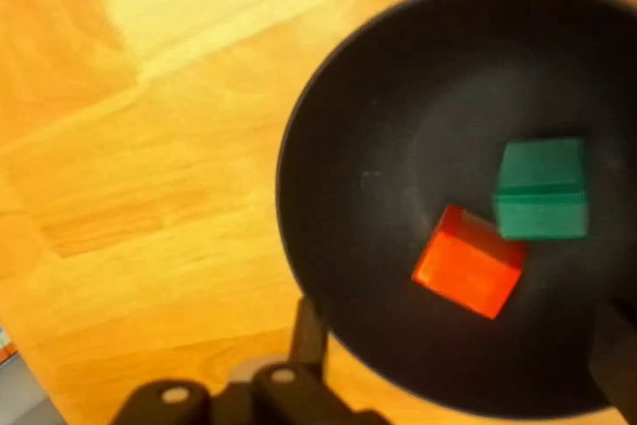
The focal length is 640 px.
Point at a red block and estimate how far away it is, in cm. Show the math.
Location: (474, 264)
Edges: (430, 241), (514, 286)
Span in the image = √((514 - 430)² + (286 - 241)²) = 95 px
Real span ≈ 4.2 cm
Depth = focal length × real span / span in the image = 640 × 4.2 / 95 = 28.3 cm
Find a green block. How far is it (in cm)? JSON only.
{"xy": [543, 190], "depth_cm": 23.3}
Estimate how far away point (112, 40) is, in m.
0.34
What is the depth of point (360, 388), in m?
0.40
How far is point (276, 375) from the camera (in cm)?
11.9
